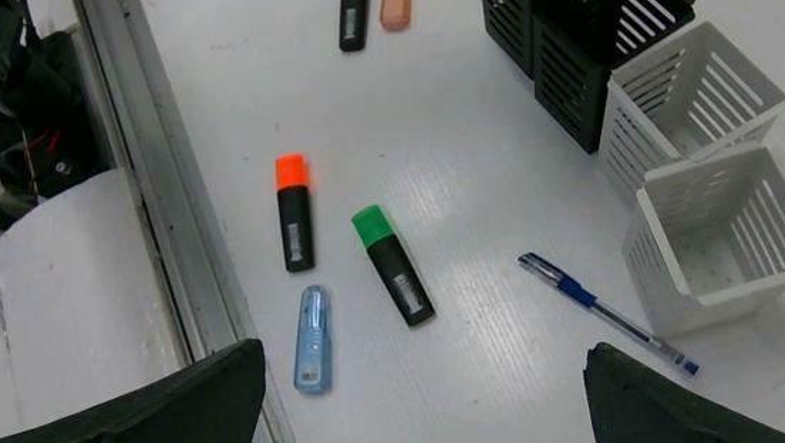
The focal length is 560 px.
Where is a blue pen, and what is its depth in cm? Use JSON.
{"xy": [528, 261], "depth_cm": 42.8}
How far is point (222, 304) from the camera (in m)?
0.470
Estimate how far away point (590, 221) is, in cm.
43.6
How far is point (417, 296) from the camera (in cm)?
42.8
